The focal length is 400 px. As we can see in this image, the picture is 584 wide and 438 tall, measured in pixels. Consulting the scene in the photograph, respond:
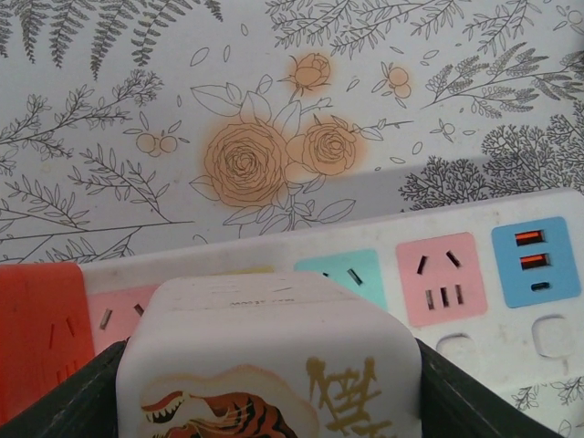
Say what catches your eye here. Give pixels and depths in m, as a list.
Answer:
- white plug [268,356]: 0.071 m

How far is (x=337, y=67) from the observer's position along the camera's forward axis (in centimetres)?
19.9

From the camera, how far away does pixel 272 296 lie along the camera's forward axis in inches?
3.75

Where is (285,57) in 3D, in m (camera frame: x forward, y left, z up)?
(0.195, 0.004, 0.080)

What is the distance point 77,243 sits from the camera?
172 mm

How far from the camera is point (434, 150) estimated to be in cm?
20.3

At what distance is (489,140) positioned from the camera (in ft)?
0.683

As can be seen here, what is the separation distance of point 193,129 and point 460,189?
0.134m

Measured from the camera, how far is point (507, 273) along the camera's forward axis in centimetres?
16.9

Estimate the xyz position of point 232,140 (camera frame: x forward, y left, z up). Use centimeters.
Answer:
(18.7, 2.9, 3.8)

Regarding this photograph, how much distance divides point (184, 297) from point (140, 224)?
3.71 inches

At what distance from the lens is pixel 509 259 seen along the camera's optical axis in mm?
170

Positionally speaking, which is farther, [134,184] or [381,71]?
[381,71]

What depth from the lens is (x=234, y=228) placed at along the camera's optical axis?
0.184 metres

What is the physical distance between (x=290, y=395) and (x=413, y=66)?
0.603 feet

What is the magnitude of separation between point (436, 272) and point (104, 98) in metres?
0.167

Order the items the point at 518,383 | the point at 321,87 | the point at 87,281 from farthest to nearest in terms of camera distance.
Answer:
the point at 321,87 → the point at 518,383 → the point at 87,281

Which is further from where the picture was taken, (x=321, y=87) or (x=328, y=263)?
(x=321, y=87)
